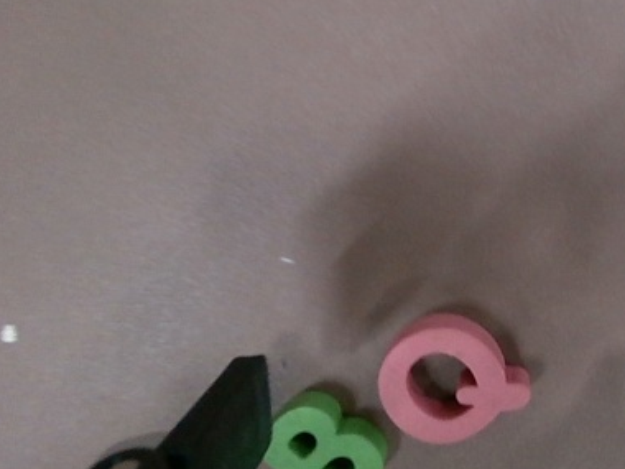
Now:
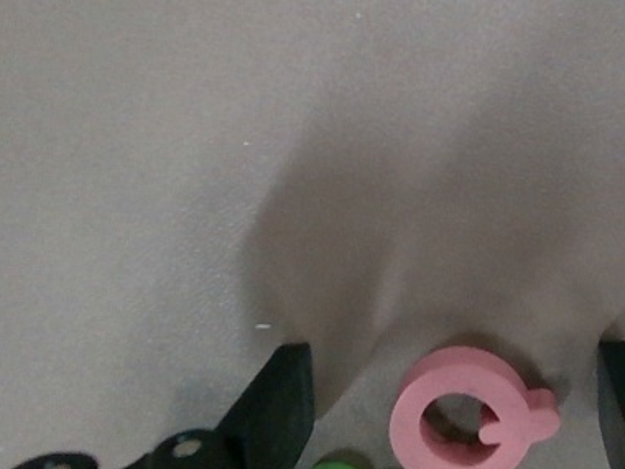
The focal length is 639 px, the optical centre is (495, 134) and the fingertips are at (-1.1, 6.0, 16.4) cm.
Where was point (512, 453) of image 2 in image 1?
[481, 416]
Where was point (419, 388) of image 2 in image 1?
[410, 344]
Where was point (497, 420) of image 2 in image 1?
[475, 385]
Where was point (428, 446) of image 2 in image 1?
[410, 396]
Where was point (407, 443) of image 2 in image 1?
[392, 390]
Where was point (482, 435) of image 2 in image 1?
[459, 395]
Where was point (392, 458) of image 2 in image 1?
[375, 399]
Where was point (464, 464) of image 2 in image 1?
[437, 417]
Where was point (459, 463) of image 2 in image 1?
[433, 415]
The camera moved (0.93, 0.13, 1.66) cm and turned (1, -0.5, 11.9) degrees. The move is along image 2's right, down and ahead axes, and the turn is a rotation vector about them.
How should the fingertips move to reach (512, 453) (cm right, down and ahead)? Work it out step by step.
In image 1: (481, 416)
Lens distortion: small
Corrected for the turn = (481, 416) rotated by (-1, 0.5, -11.9) degrees = (547, 426)
Shift in x = 547 − 512 = 35 px
Pixels from centre = 547 − 495 = 52 px
Depth = (focal length × move right − pixels from centre × move ahead) / shift = (639 × 0.93 − 52 × 1.66) / 35 = (594.27 − 86.32) / 35 = 507.95 / 35 = 14.5 cm
Right of the camera = (x − centre x) × depth / focal length = (512 − 495) × 14.5 / 639 = 0.4 cm
Down from the camera = (y − centre y) × depth / focal length = (453 − 134) × 14.5 / 639 = 7.2 cm
From the fingertips = (right, down, depth) − fingertips = (0.4, 7.2, 14.5) − (-1.1, 6.0, 16.4) = (1.5, 1.2, -1.9) cm
If I closed now, would that point be between the fingertips? maybe
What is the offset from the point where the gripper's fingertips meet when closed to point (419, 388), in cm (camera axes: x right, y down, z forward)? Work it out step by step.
In image 1: (410, 344)
Lens distortion: small
Corrected for the turn = (410, 344) rotated by (-1, 0.5, -11.9) degrees = (462, 369)
Shift in x = 462 − 419 = 43 px
Pixels from centre = 462 − 495 = -33 px
Depth = (focal length × move right − pixels from centre × move ahead) / shift = (639 × 0.93 − (-33) × 1.66) / 43 = (594.27 − (-54.78)) / 43 = 649.05 / 43 = 15.1 cm
Right of the camera = (x − centre x) × depth / focal length = (419 − 495) × 15.1 / 639 = -1.8 cm
Down from the camera = (y − centre y) × depth / focal length = (388 − 134) × 15.1 / 639 = 6.0 cm
From the fingertips = (right, down, depth) − fingertips = (-1.8, 6.0, 15.1) − (-1.1, 6.0, 16.4) = (-0.7, 0.0, -1.3) cm
If I closed now, would that point be between the fingertips? yes
